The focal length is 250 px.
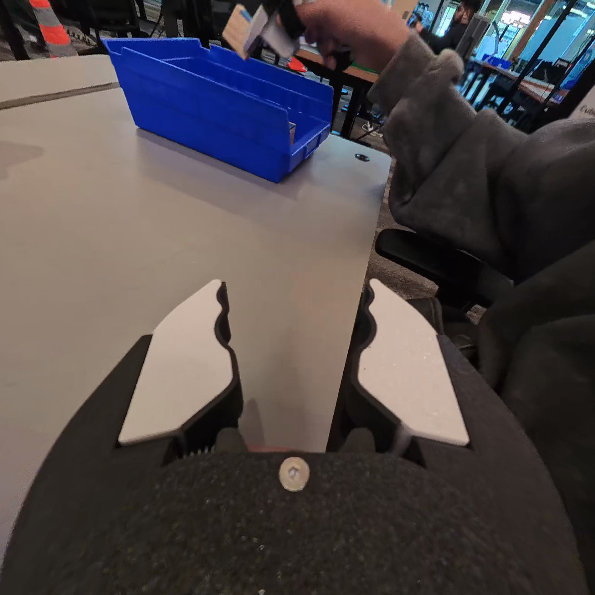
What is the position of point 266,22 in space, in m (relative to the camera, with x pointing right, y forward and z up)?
(-0.040, 0.332, 0.359)

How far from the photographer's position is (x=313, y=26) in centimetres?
33.2

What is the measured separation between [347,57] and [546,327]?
420mm

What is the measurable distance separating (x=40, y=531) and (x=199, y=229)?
0.290 metres

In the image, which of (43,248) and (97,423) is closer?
(97,423)

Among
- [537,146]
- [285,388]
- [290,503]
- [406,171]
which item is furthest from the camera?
[406,171]

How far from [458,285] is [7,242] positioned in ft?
1.728

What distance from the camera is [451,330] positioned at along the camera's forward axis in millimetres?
353

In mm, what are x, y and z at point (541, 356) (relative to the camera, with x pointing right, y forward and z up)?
(206, 213, -50)

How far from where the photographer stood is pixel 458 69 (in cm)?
30.1

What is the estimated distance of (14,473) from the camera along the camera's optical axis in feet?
0.458

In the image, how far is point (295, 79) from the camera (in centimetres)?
45.7

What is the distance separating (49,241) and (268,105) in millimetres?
285

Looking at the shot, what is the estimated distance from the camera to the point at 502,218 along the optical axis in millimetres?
317

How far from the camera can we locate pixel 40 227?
0.252 meters

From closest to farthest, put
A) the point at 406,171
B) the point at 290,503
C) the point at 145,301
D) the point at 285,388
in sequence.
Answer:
the point at 290,503
the point at 285,388
the point at 145,301
the point at 406,171

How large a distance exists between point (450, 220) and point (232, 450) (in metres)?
0.404

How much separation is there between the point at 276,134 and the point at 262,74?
0.236 metres

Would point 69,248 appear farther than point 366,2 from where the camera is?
No

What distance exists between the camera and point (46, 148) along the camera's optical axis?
0.336 m

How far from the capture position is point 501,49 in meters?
4.420

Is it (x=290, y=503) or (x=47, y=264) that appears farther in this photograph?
(x=47, y=264)

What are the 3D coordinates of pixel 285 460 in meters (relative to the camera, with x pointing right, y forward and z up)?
(-0.002, 0.051, -0.033)
